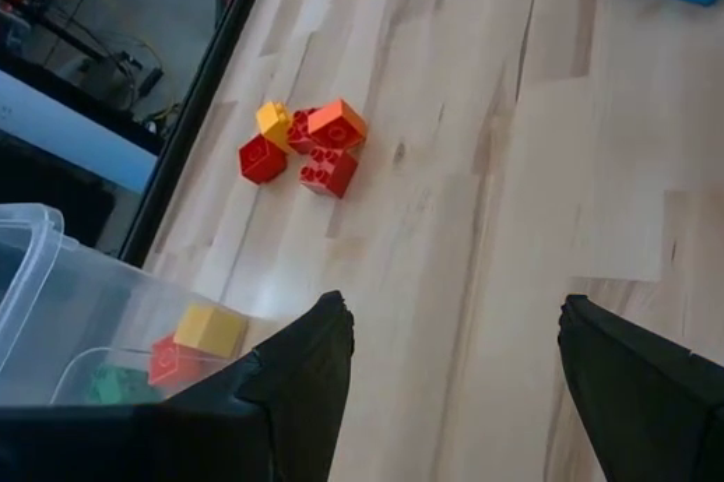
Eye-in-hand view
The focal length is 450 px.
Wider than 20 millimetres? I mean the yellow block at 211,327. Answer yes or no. Yes.
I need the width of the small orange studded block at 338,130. About 37 millimetres.
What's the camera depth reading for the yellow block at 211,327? About 319 millimetres.
